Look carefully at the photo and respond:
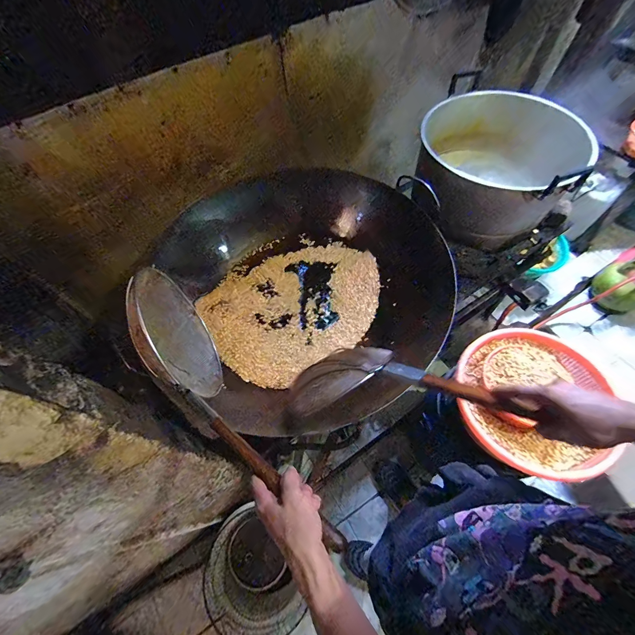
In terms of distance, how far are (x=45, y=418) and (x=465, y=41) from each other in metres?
1.656

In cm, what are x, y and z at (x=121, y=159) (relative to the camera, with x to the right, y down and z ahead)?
(-61.2, -49.4, 98.9)

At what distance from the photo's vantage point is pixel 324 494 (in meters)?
1.383

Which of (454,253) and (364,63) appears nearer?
(454,253)

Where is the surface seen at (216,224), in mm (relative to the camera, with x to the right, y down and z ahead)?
(-376, -346, 1186)

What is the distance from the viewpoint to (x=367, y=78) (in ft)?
4.474

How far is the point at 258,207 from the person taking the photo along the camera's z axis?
1219 millimetres

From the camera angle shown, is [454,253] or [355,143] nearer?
[454,253]

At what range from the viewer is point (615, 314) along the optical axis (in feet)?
5.843

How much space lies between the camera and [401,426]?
1447 millimetres

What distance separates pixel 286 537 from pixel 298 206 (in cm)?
110.8

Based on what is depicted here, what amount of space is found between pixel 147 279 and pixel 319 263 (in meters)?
0.602

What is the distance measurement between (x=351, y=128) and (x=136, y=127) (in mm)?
967

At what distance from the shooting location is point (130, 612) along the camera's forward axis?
117.6 cm

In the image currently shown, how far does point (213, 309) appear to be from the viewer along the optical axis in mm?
1073

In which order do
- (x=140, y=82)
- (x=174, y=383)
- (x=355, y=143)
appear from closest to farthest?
(x=174, y=383) → (x=140, y=82) → (x=355, y=143)

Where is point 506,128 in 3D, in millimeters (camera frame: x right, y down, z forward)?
(739, -739, 1240)

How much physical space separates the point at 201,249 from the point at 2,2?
0.704m

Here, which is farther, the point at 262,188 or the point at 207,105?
the point at 262,188

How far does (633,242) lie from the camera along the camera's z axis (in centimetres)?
202.5

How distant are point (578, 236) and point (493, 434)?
1956 millimetres

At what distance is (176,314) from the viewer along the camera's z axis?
754 mm

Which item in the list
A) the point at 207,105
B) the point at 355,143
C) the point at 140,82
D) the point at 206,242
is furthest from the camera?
the point at 355,143
